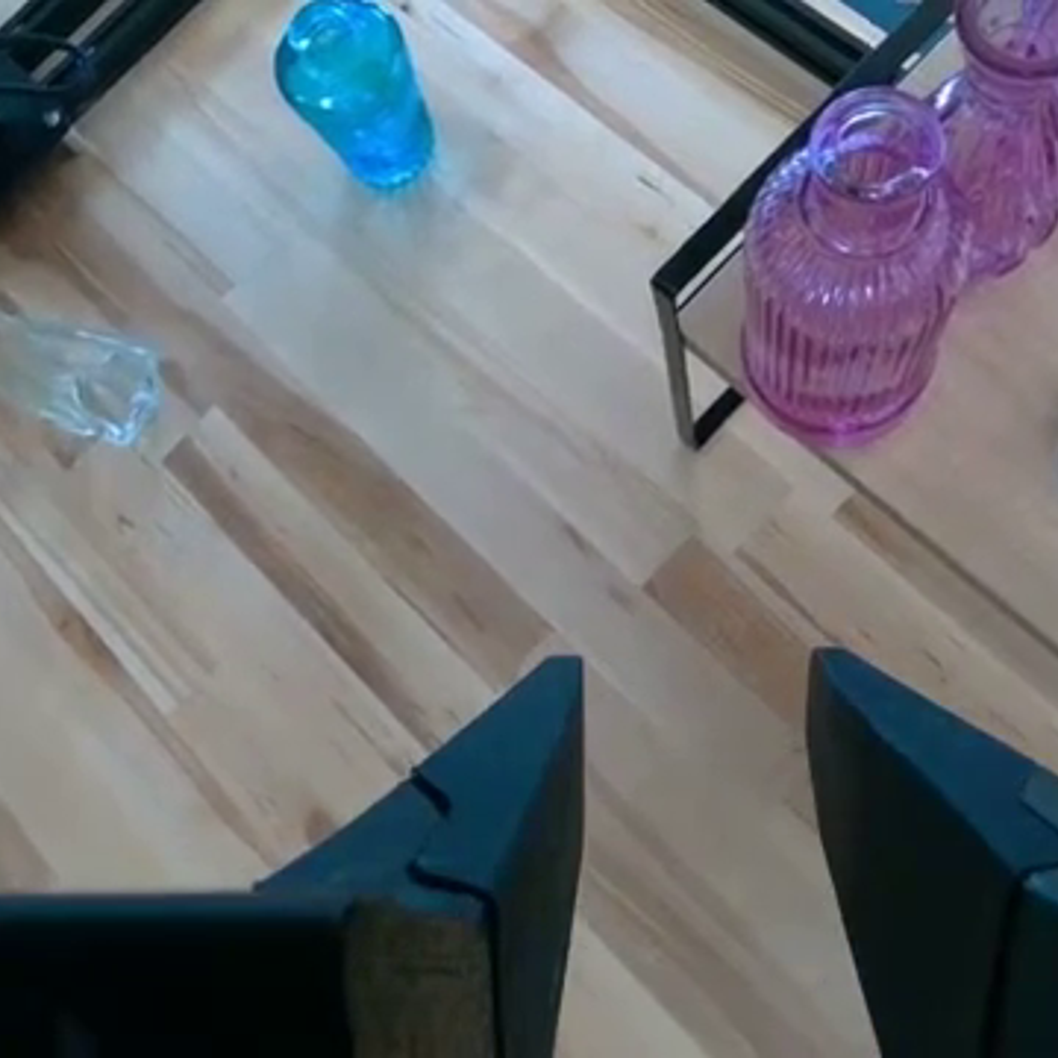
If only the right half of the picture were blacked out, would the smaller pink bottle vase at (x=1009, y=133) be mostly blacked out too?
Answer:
yes
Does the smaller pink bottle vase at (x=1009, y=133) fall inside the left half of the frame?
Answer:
no
